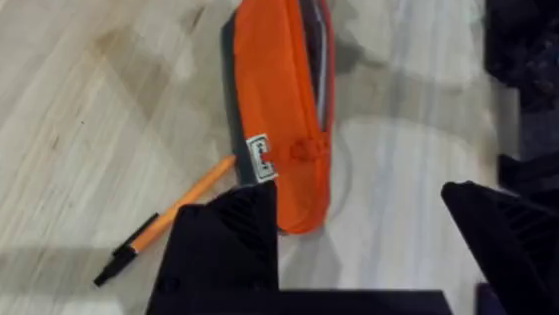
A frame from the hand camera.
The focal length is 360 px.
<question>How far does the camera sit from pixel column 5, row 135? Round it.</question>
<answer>26 centimeters.</answer>
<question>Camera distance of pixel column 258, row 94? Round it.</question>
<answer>29 centimeters.</answer>
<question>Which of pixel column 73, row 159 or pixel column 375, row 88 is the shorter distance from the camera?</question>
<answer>Pixel column 73, row 159.</answer>
